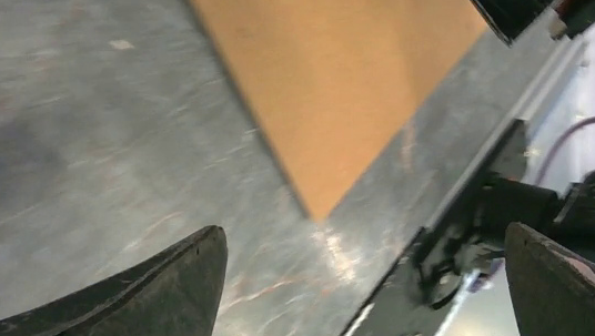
Question: For the surface at <411, 288> and the surface at <268, 148>, whose distance to the camera is larger?
Answer: The surface at <411, 288>.

Question: what is distance of the surface at <142, 11> to the camera
Answer: About 186 mm.

Question: what depth is the surface at <390, 54> at
Answer: About 290 mm.

Question: Which one's nearer, the surface at <364, 59> or the surface at <153, 135>?
Answer: The surface at <153, 135>.

Question: What's the depth of the surface at <426, 262> in this frame?
Answer: About 366 mm.

